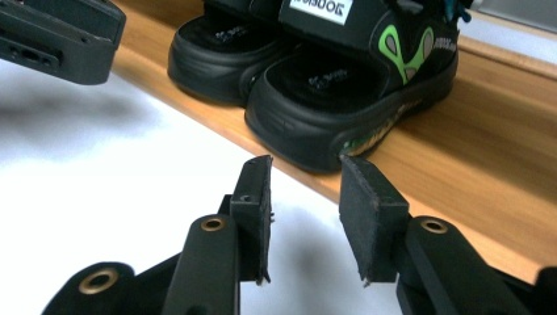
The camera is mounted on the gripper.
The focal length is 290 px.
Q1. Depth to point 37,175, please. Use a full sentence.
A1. From where the picture was taken, point 37,175 is about 15.2 cm away.

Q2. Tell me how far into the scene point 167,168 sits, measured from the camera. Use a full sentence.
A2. The distance between the lens and point 167,168 is 15.9 cm.

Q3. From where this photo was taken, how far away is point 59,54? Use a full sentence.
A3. From the viewpoint of this photo, point 59,54 is 12.0 cm away.

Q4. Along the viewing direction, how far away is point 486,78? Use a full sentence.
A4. Relative to the camera, point 486,78 sits at a depth of 22.7 cm.

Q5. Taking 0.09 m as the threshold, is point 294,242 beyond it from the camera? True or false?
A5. true

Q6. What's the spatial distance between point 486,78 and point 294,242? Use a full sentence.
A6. As the crow flies, point 486,78 to point 294,242 is 21.1 cm.

